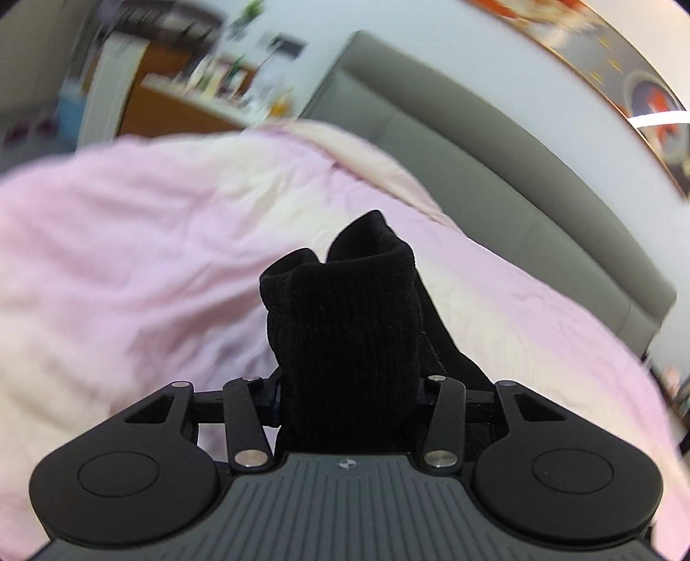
### Need depth of point (588, 92) from the camera.
A. 90.8 cm
B. 146.6 cm
A

### Depth of point (228, 29) minus depth of point (449, 195)?
A. 28.9 cm
B. 17.4 cm
B

### Which is closer: point (297, 21), point (459, 263)?
A. point (297, 21)
B. point (459, 263)
B

### What's the distance to point (92, 268) from the camera position?
A. 20.4 cm
B. 14.3 cm
A

### Is point (463, 223) more than 70 cm from where the picture was taken?
A. No
B. Yes
B

### what's the real distance point (463, 223) to point (588, 92)
A. 91.5 cm
B. 152.2 cm
A

